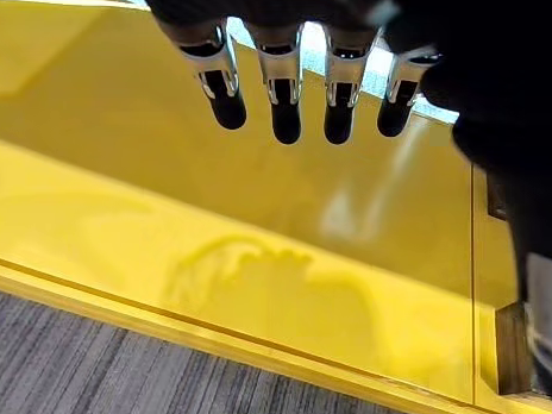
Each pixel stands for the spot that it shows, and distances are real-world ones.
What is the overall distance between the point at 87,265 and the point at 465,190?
49.6 cm

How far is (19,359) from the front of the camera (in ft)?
1.638

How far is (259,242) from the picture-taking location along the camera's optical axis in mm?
428

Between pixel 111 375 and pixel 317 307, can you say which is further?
pixel 111 375

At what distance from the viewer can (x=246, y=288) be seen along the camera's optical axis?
39.6 cm

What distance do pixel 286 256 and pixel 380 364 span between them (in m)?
0.154

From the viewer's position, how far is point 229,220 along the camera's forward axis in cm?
43.5

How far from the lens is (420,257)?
1.489 ft

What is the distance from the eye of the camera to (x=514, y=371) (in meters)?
0.377

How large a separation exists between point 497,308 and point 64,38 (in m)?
0.673

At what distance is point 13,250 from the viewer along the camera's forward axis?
0.380 meters

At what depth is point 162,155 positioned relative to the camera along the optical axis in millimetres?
467

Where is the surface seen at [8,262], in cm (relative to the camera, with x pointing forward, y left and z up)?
(37.3, 25.3, -5.4)

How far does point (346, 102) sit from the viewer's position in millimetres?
164

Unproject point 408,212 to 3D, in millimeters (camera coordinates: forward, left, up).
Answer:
(488, -179, -7)

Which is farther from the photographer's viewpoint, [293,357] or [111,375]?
[111,375]

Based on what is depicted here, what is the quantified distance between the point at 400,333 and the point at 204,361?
0.290m

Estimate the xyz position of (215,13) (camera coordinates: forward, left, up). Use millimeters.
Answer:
(78, 12, 39)

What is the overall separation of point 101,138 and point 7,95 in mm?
125

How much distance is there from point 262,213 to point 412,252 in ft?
0.640

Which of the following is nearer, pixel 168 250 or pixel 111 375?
pixel 168 250
